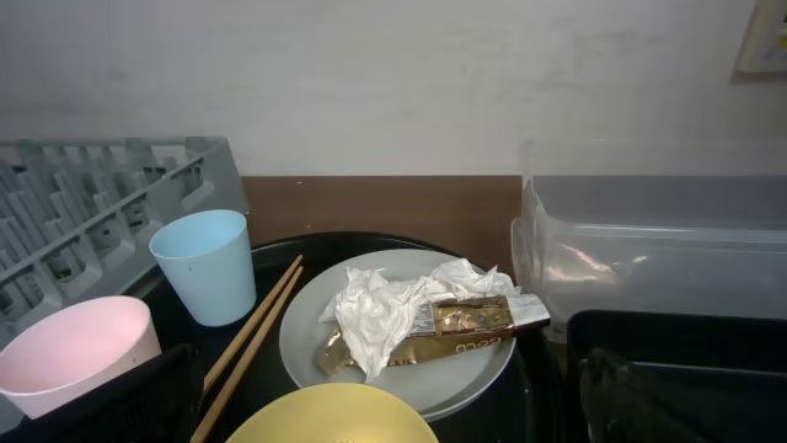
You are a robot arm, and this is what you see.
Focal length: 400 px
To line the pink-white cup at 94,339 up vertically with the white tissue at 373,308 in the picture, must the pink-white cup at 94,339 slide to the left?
no
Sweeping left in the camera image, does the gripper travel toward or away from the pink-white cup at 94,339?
toward
